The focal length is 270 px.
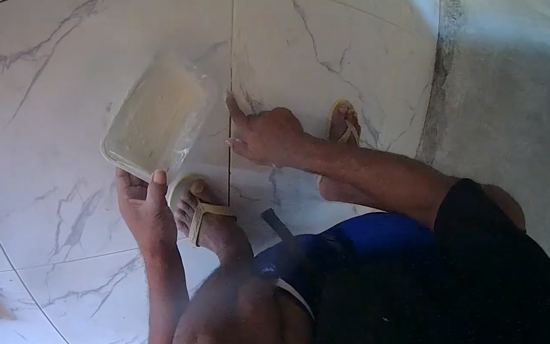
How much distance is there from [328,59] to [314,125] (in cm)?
14.8

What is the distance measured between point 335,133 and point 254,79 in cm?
22.9

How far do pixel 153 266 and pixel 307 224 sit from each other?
441 mm

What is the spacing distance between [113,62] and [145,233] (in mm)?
256

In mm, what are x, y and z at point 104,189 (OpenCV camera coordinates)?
(-286, 27, 380)

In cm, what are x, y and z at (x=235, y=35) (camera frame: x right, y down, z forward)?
(-5.9, -23.0, 39.9)

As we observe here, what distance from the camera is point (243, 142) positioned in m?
0.436

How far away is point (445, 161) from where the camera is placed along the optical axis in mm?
790

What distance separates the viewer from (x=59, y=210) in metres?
0.342

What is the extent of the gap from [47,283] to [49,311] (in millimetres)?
106

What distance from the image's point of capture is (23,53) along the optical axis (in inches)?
8.69

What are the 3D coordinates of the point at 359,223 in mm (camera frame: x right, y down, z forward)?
(179, 105, 524)

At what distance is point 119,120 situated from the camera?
0.315 metres

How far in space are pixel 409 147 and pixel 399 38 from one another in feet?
1.250

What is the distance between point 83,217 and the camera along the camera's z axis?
1.224 feet

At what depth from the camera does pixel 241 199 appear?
1.769 ft

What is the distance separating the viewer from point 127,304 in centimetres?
50.1

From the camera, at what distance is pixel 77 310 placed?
0.426 m
